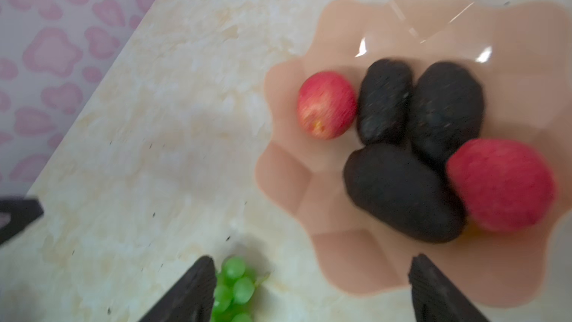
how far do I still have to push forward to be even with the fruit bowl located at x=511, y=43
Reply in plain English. 146 mm or so.
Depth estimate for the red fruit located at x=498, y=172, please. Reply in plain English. It's roughly 143 mm from the lens.
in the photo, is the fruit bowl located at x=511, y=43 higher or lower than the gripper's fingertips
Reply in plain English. In the photo, the fruit bowl located at x=511, y=43 appears higher than the gripper's fingertips.
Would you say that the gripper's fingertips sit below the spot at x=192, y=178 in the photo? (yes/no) Yes.
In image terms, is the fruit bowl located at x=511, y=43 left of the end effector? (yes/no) no
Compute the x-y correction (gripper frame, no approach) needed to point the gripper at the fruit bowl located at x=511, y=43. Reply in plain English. The gripper should go 165 mm right and 51 mm up.
